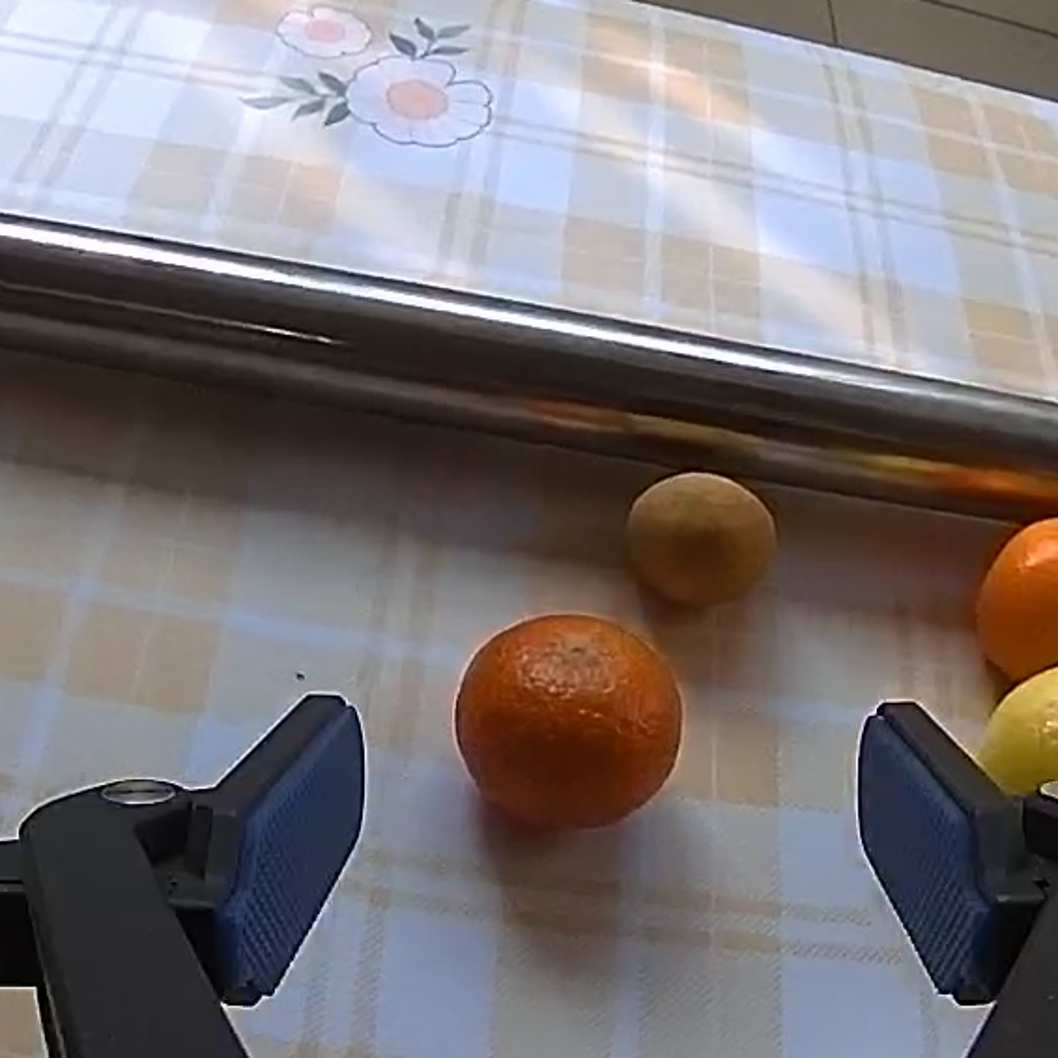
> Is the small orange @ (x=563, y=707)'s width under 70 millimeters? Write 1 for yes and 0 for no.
1
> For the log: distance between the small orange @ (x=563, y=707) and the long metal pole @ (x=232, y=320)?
106 millimeters
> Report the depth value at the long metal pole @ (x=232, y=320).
272 millimeters
